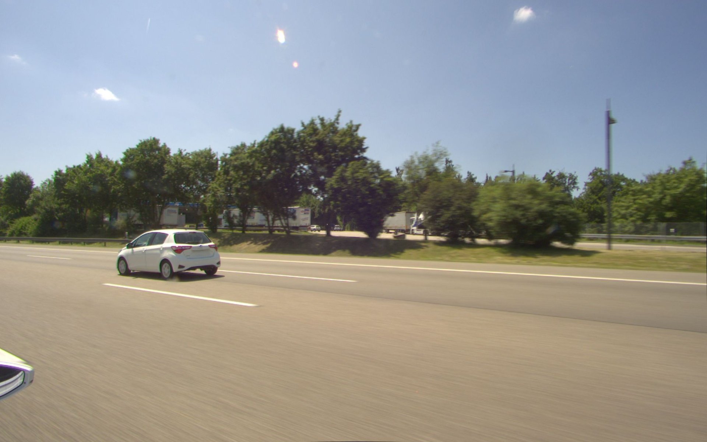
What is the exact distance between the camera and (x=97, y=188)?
47.8m

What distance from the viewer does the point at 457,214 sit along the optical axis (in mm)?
23378

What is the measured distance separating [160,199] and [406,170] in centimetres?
3199

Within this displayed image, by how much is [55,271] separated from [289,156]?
19172 millimetres

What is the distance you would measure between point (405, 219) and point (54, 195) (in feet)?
177

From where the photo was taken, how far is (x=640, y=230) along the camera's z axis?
37837mm

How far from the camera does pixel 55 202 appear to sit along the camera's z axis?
176ft

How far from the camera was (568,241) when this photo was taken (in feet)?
65.2

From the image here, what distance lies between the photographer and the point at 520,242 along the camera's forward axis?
21301mm

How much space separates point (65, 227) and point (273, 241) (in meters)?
41.9

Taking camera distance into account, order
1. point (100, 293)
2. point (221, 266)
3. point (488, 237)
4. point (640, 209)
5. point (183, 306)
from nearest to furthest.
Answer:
point (183, 306)
point (100, 293)
point (221, 266)
point (488, 237)
point (640, 209)

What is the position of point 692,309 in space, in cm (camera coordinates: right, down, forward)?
(620, 144, 662)

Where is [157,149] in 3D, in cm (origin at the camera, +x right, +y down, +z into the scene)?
(-2297, -877, 4227)

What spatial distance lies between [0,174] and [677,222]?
115m

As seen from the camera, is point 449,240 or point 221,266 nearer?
point 221,266

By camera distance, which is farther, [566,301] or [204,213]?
[204,213]

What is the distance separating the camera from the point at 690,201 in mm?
33864

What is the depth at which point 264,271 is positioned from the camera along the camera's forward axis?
41.8 ft

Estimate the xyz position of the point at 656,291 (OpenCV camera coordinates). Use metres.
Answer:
(7.09, 1.43, 8.48)

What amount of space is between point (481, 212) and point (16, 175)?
78.4 meters

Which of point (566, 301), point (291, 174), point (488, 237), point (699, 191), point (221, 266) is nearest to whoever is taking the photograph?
point (566, 301)

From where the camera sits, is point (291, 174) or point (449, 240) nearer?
point (449, 240)

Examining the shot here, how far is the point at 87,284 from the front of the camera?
9867 millimetres
